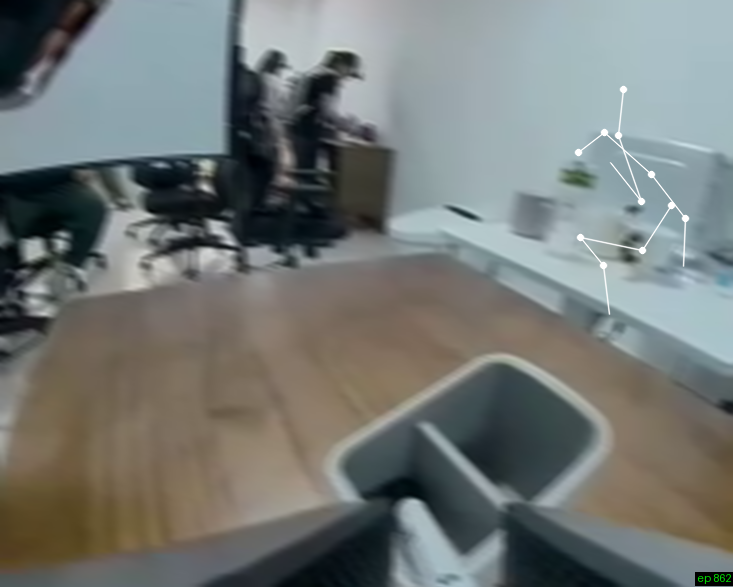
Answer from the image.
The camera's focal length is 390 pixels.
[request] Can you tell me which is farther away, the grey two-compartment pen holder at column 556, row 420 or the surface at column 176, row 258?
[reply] the surface at column 176, row 258
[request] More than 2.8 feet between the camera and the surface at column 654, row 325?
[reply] nope
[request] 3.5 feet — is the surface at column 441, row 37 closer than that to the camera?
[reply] nope
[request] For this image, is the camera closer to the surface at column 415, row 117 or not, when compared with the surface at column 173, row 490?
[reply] nope
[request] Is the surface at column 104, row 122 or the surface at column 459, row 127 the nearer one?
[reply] the surface at column 104, row 122
